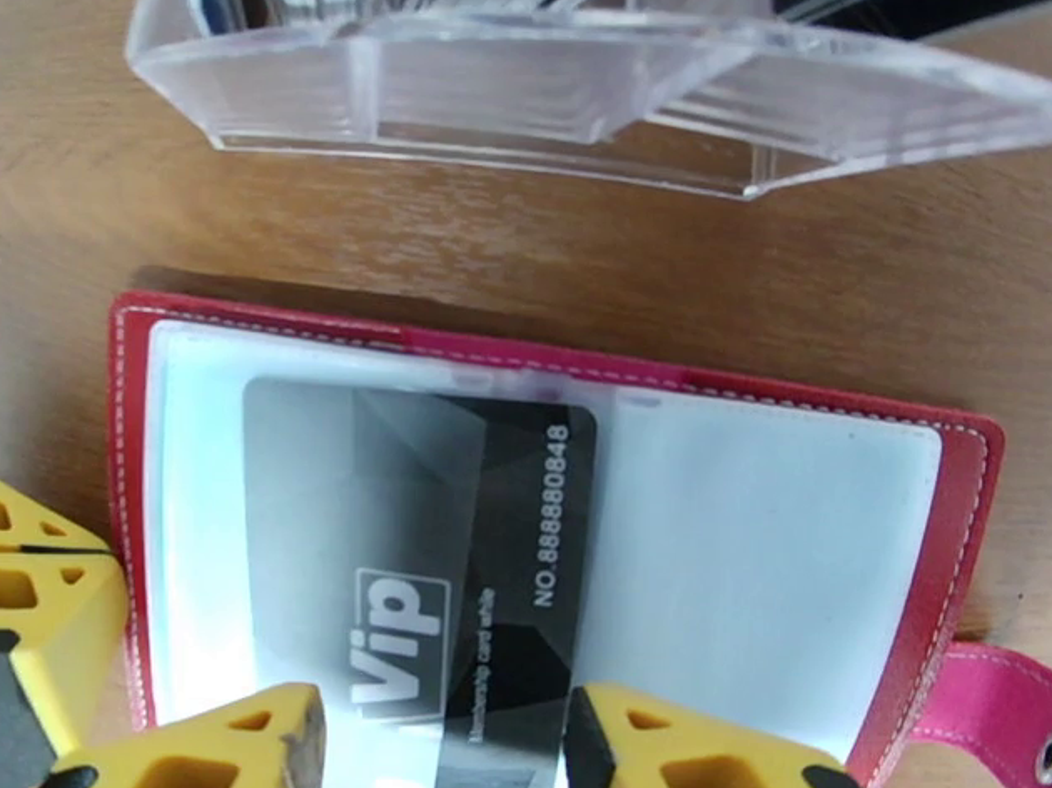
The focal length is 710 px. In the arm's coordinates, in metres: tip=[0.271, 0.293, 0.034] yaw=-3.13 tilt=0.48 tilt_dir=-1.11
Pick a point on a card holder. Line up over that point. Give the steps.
Card holder: pixel (785, 533)
Where the gripper would land: (513, 639)
Offset right in the picture ≈ 0.043 m
Offset up in the picture ≈ 0.019 m
Picture right, in the arm's axes = (cos(yaw), sin(yaw)) = (cos(-3.13), sin(-3.13)) = (-1.000, -0.012)
Picture up, in the arm's axes = (-sin(yaw), cos(yaw)) = (0.012, -1.000)
Move = offset right · picture right + offset up · picture up = 0.043 · (-1.000, -0.012) + 0.019 · (0.012, -1.000) = (-0.043, -0.020) m
Target = tip + move = (0.271, 0.293) + (-0.043, -0.020) = (0.228, 0.273) m
Distance to move = √((-0.043)² + (-0.020)²) = 0.047 m
Lined up before the move (within 0.02 m)? 0.047 ≥ 0.02, so no
